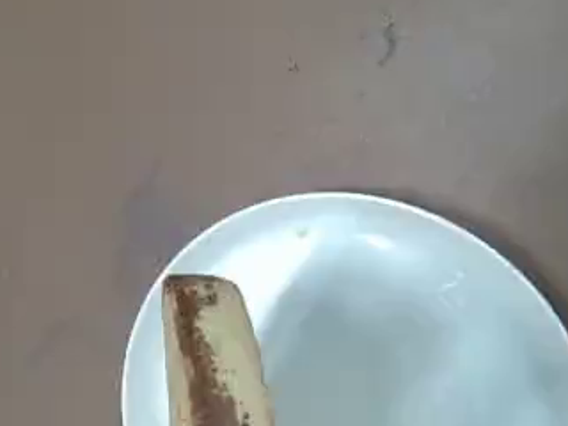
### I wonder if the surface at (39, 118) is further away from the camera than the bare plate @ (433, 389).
yes

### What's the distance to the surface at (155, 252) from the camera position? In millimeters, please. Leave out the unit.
295

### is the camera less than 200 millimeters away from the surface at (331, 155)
no

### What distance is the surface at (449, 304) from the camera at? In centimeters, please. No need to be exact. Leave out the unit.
24

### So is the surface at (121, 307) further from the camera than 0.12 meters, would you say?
yes

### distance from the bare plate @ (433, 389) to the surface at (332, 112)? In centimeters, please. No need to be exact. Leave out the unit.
11

